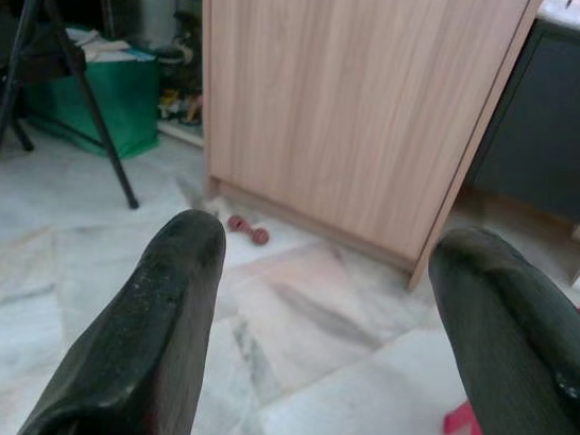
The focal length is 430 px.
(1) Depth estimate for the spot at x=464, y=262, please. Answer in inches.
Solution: 3.4
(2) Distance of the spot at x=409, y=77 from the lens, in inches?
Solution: 28.9
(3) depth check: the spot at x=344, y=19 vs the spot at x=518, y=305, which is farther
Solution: spot at x=344, y=19
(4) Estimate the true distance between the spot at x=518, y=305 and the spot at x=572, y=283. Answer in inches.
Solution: 47.0
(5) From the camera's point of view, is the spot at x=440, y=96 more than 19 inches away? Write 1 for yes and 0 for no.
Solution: 1
